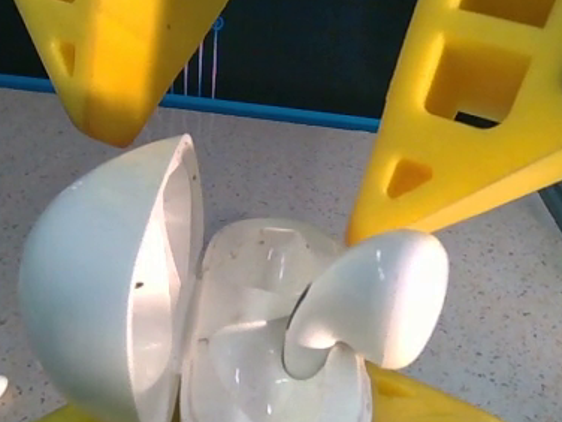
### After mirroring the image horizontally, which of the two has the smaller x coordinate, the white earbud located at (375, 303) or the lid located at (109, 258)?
the white earbud

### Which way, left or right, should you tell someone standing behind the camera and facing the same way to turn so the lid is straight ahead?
left

